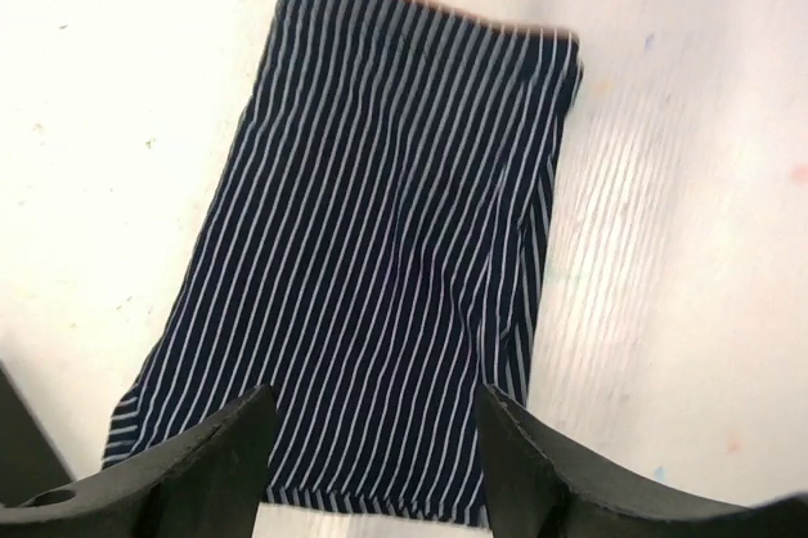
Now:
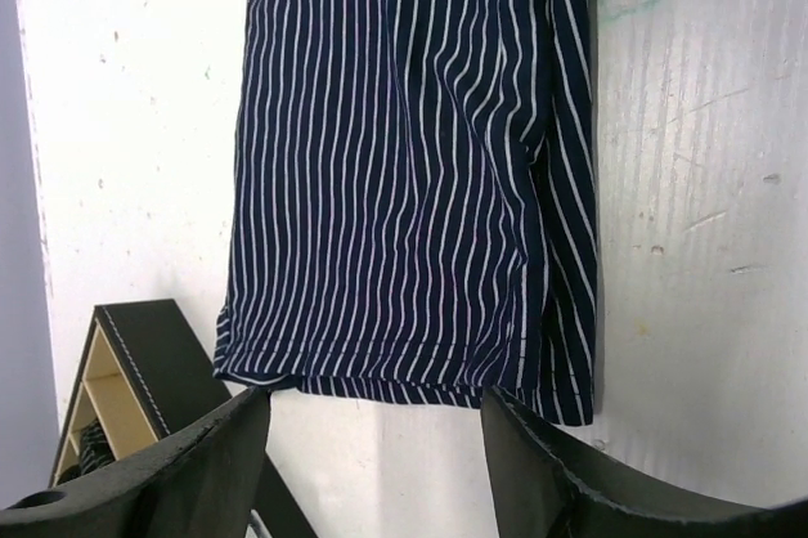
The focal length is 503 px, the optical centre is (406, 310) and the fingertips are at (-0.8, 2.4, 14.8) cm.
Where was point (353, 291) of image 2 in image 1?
[312, 408]
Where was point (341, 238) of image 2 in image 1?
[306, 363]
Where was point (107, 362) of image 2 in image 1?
out of view
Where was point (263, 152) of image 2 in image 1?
[237, 263]
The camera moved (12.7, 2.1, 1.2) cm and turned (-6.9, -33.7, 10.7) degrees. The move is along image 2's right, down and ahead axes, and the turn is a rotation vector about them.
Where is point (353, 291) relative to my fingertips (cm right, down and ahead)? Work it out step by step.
Match in image 1: (312, 408)
Lens distortion: small
Without the rotation = (312, 408) rotated by (6.9, 33.7, -10.7) degrees = (634, 337)
Disparity in x = 634 - 353 = 281 px
Pixels from centre = 634 - 406 = 228 px
Depth = (focal length * move right - pixels from centre * move ahead) / disparity = (503 * 12.7 - 228 * 1.2) / 281 = (6388.1 - 273.6) / 281 = 6114.5 / 281 = 21.8 cm
Right of the camera = (x - centre x) * depth / focal length = (353 - 406) * 21.8 / 503 = -2.3 cm
Down from the camera = (y - centre y) * depth / focal length = (291 - 310) * 21.8 / 503 = -0.8 cm
Offset = (right, down, depth) - fingertips = (-2.3, -0.8, 21.8) - (-0.8, 2.4, 14.8) = (-1.5, -3.2, 7.0) cm
Between the fingers? no
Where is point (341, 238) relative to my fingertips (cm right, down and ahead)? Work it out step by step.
Match in image 1: (306, 363)
Lens distortion: small
Without the rotation = (306, 363) rotated by (6.9, 33.7, -10.7) degrees = (619, 291)
Disparity in x = 619 - 341 = 278 px
Pixels from centre = 619 - 406 = 213 px
Depth = (focal length * move right - pixels from centre * move ahead) / disparity = (503 * 12.7 - 213 * 1.2) / 278 = (6388.1 - 255.6) / 278 = 6132.5 / 278 = 22.1 cm
Right of the camera = (x - centre x) * depth / focal length = (341 - 406) * 22.1 / 503 = -2.9 cm
Down from the camera = (y - centre y) * depth / focal length = (238 - 310) * 22.1 / 503 = -3.2 cm
Offset = (right, down, depth) - fingertips = (-2.9, -3.2, 22.1) - (-0.8, 2.4, 14.8) = (-2.1, -5.6, 7.3) cm
Between the fingers? no
